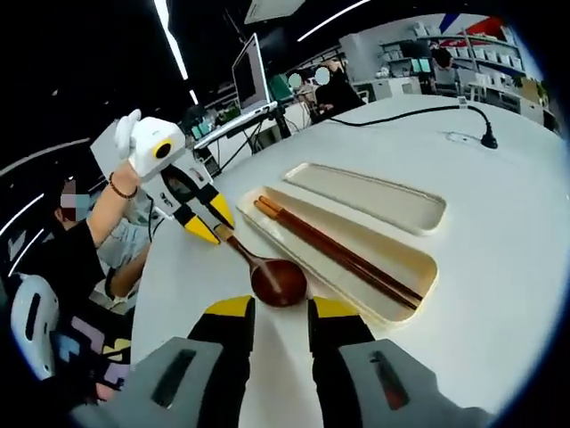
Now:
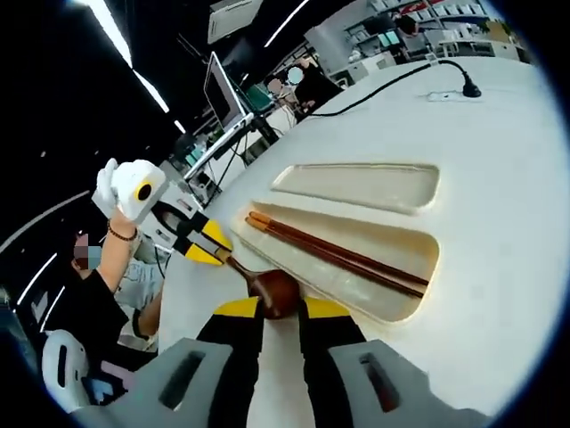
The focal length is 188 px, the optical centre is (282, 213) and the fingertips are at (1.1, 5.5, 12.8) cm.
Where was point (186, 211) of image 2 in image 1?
[197, 181]
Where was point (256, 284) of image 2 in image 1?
[262, 270]
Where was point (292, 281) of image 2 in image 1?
[300, 273]
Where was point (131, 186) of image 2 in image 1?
[151, 142]
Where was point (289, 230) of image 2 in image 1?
[300, 223]
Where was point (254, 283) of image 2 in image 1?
[259, 268]
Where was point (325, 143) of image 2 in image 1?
[342, 149]
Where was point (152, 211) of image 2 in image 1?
[161, 173]
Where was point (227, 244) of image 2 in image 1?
[232, 223]
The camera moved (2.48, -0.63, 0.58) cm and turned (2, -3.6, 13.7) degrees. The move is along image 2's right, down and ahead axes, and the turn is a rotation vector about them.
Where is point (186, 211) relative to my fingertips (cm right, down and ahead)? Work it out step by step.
Same point in image 1: (197, 181)
Lens distortion: too large to triangulate
Depth by eye ≈ 23.3 cm
Right of the camera ≈ -13.0 cm
Down from the camera ≈ -0.2 cm
Offset = (right, down, depth) - fingertips = (-13.0, -0.2, 23.3) - (1.1, 5.5, 12.8) = (-14.1, -5.7, 10.5) cm
Would closing now pinch that exact spot? no
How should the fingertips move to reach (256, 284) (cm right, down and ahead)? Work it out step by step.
Same point in image 1: (262, 270)
Lens distortion: small
Without the rotation = (262, 270) rotated by (-2, 3.6, -13.7) degrees = (289, 279)
Shift in x = 289 - 256 = 33 px
Pixels from centre = 289 - 282 = 7 px
Depth = (focal length · move right - pixels from centre · move ahead) / shift = (188 · 2.48 - 7 · 0.58) / 33 = (466.24 - 4.06) / 33 = 462.18 / 33 = 14.0 cm
Right of the camera ≈ -2.1 cm
Down from the camera ≈ 5.7 cm
Offset = (right, down, depth) - fingertips = (-2.1, 5.7, 14.0) - (1.1, 5.5, 12.8) = (-3.2, 0.2, 1.2) cm
Would closing now pinch that exact spot? maybe
